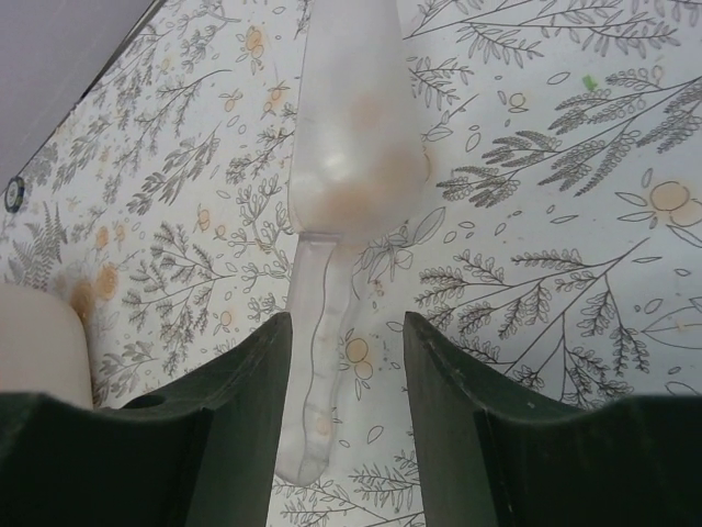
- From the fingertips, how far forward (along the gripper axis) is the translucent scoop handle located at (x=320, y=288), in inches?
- 1.5 inches
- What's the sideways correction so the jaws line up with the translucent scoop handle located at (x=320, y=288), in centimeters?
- left by 1.3 centimeters
